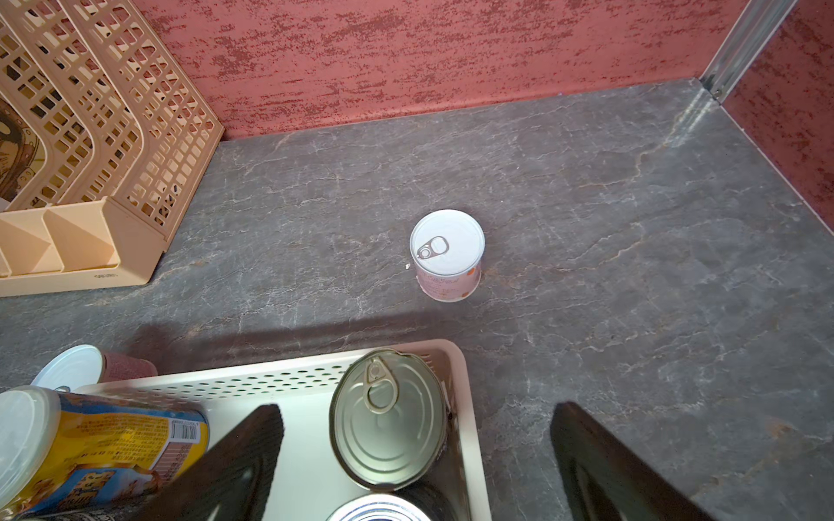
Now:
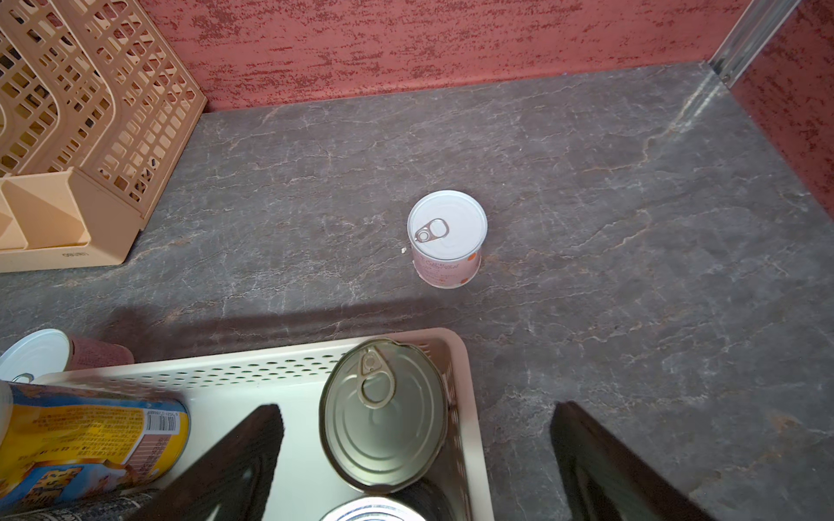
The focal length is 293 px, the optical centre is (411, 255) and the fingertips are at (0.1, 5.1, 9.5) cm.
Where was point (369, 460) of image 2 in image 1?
[374, 461]
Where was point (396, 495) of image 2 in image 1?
[399, 493]
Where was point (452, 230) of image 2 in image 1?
[452, 247]
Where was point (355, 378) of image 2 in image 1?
[361, 386]
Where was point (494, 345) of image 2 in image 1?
[495, 356]
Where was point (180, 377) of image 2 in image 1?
[202, 388]
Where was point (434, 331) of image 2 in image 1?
[435, 342]
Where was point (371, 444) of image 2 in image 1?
[376, 446]
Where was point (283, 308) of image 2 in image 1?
[295, 323]
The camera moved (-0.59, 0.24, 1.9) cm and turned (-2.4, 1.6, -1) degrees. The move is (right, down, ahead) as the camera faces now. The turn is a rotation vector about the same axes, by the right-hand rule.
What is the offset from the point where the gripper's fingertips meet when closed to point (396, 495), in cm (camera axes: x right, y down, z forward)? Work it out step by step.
In image 1: (399, 493)
Lens distortion: small
Without the rotation = (399, 493) rotated by (2.4, -1.6, 1) degrees = (387, 473)
Shift in y = 473 - 495 = -22 px
Pixels from centre = 473 - 255 = 218 px
Depth = (focal length * move down - pixels from centre * move ahead) / shift = (293 * 0.24 - 218 * 1.9) / (-22) = (70.32 - 414.2) / (-22) = -343.88 / (-22) = 15.6 cm
Right of the camera: about -0.8 cm
Down from the camera: about 12.0 cm
From the fingertips = (right, down, depth) - fingertips = (-0.8, 12.0, 15.6) - (0.1, 5.1, 9.5) = (-0.9, 6.9, 6.1) cm
Would closing now pinch that exact spot? no
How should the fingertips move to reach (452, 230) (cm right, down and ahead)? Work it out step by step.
In image 1: (452, 247)
Lens distortion: small
Without the rotation = (452, 247) rotated by (2.4, -1.6, 1) degrees = (444, 235)
Shift in x = 444 - 452 = -8 px, too small to triangulate
Estimated depth: about 27.5 cm
Right of the camera: about 3.8 cm
Down from the camera: about -2.2 cm
From the fingertips = (right, down, depth) - fingertips = (3.8, -2.2, 27.5) - (0.1, 5.1, 9.5) = (3.7, -7.3, 18.0) cm
Would closing now pinch that exact spot? no
